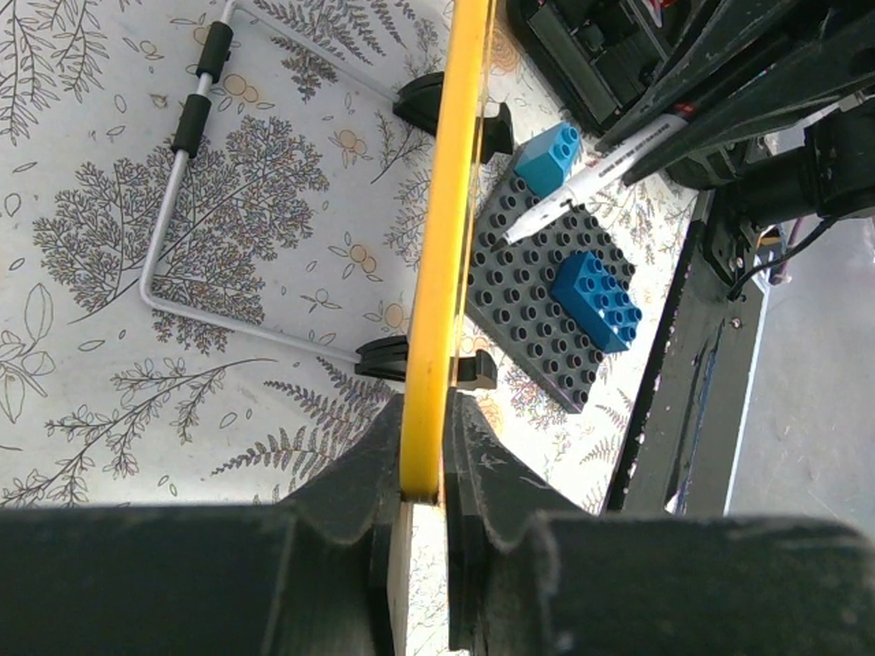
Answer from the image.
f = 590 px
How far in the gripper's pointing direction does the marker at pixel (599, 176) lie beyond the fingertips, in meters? 0.097 m in the pointing direction.
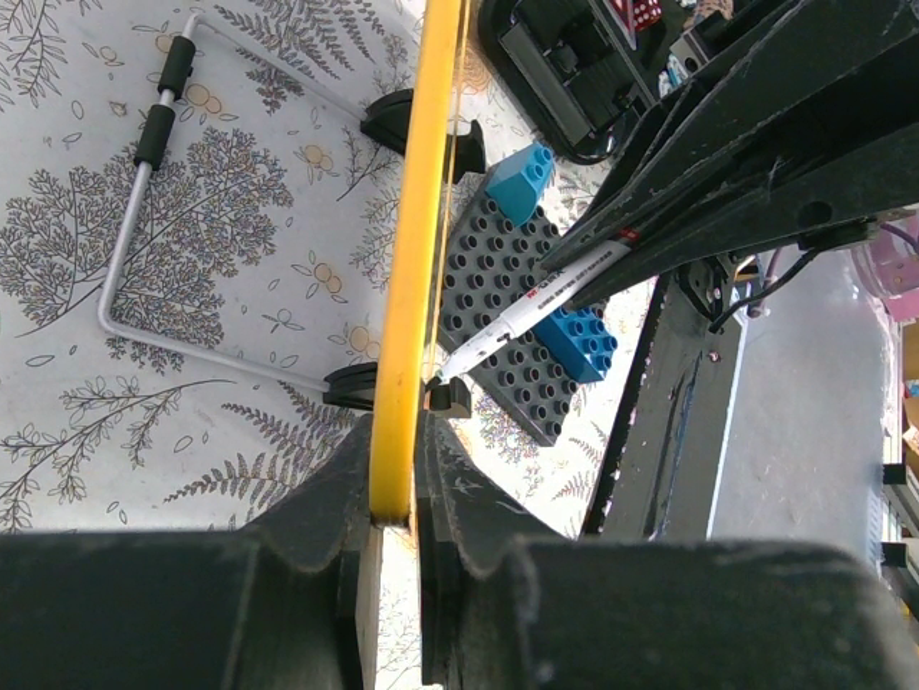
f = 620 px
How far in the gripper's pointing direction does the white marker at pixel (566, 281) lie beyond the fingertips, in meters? 0.067 m in the pointing direction.
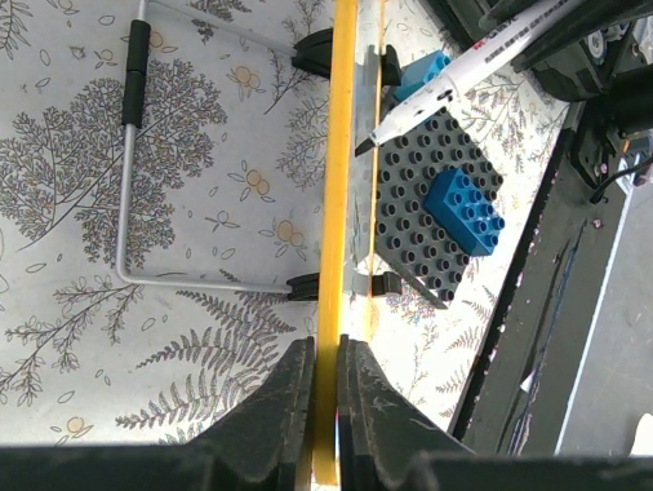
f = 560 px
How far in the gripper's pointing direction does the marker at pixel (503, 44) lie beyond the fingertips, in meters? 0.076 m in the pointing direction.
